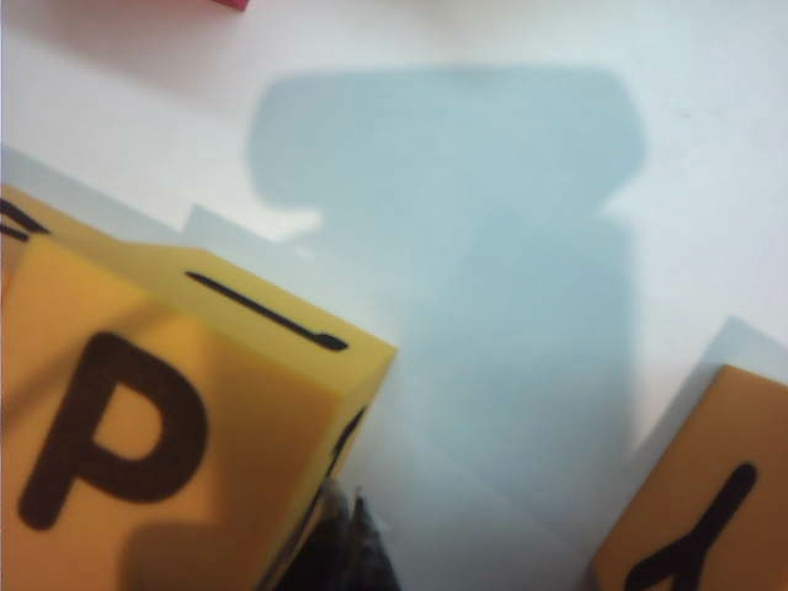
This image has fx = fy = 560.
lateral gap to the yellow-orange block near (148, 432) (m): left: 0.026
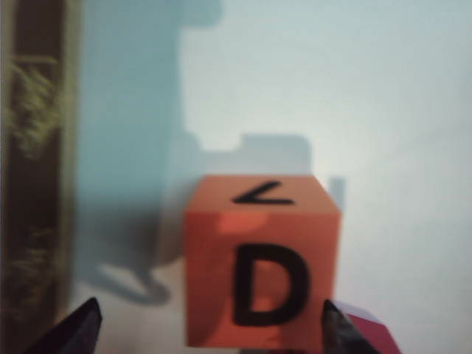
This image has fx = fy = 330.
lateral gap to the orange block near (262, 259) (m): right: 0.016
